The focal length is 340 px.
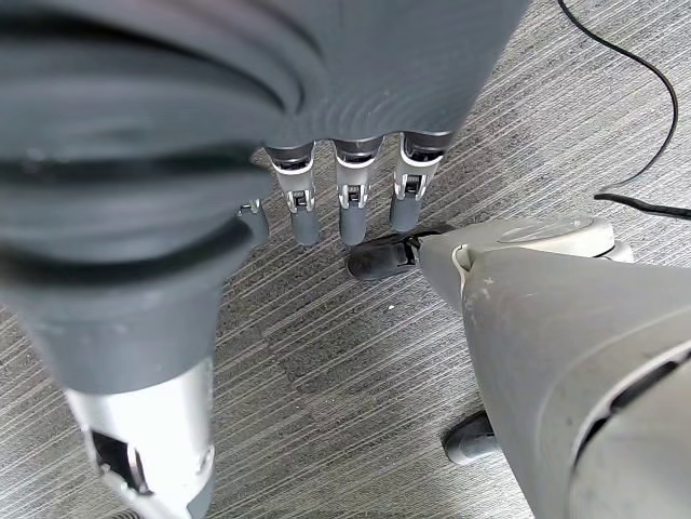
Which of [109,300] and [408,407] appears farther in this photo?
[408,407]

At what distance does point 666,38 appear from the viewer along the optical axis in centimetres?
49.9

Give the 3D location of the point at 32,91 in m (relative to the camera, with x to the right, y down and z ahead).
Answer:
(-0.030, -0.019, 0.034)

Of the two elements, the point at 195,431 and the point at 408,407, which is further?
the point at 408,407

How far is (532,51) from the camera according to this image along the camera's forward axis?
0.528 metres

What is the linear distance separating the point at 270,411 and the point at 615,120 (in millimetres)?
752

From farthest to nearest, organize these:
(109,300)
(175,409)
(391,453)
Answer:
(391,453)
(175,409)
(109,300)

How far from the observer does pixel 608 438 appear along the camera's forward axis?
109 millimetres

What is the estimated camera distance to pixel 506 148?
1.826 feet

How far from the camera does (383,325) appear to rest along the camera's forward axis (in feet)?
1.955

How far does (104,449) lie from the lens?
0.218ft

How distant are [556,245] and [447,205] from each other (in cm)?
38.0

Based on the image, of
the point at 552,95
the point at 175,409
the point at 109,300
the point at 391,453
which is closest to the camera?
the point at 109,300

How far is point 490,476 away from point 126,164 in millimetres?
764

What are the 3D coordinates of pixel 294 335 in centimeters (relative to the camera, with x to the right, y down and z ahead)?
(-6.2, 10.5, 60.9)

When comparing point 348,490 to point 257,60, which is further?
point 348,490

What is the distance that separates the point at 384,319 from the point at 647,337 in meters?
0.480

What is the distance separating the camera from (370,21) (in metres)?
0.063

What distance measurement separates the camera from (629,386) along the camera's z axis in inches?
4.29

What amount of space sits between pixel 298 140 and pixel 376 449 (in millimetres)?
654

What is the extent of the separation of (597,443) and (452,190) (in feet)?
1.724

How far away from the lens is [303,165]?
15.8 cm

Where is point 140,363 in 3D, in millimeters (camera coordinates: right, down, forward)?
(-33, 15, 61)
